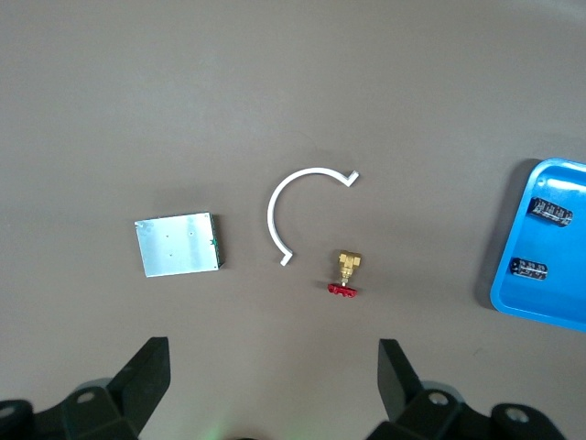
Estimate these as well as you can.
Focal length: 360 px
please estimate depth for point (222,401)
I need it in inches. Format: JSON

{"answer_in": 27}

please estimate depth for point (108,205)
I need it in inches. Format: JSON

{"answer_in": 25}

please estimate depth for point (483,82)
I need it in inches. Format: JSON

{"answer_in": 22}

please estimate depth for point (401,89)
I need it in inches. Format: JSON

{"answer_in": 22}

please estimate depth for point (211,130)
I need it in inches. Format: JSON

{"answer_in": 24}

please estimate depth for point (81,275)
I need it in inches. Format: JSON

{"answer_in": 26}

